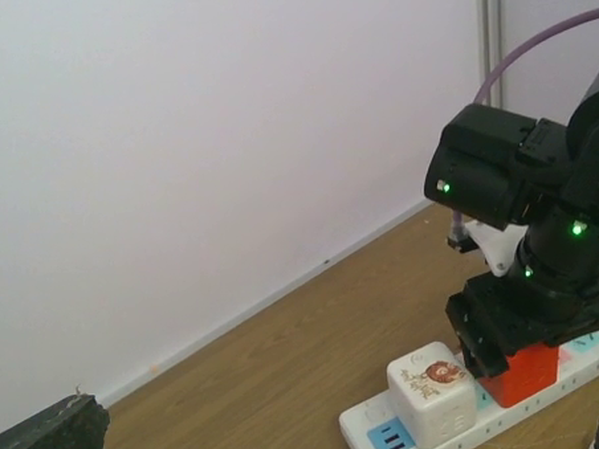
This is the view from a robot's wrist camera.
Must the white cube at (431, 386) go left or right to be in the horizontal centre of the picture?
left
If the gripper fingers can only open to 50 millimeters, is the white cube at (431, 386) narrow enough to fit between them? True or false?
false
